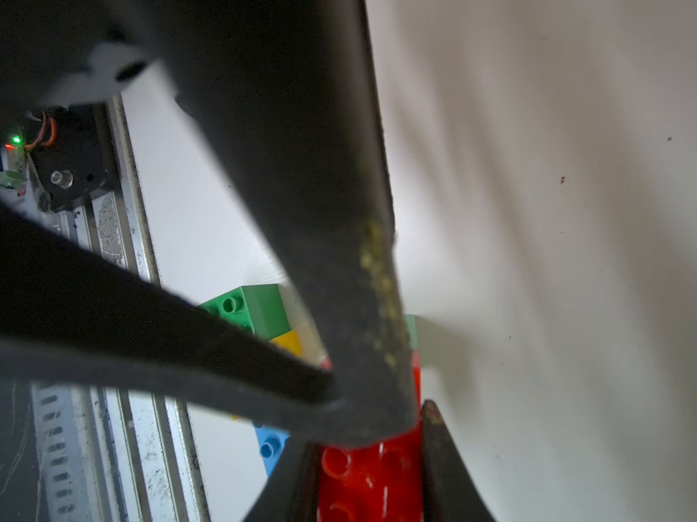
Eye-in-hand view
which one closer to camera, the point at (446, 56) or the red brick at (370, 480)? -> the red brick at (370, 480)
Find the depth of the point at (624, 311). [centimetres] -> around 14.9 centimetres
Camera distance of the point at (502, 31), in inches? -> around 6.6 inches
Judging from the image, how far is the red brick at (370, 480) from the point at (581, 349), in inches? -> around 5.7 inches
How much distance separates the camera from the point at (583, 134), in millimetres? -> around 156 millimetres
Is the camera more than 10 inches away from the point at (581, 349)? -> no
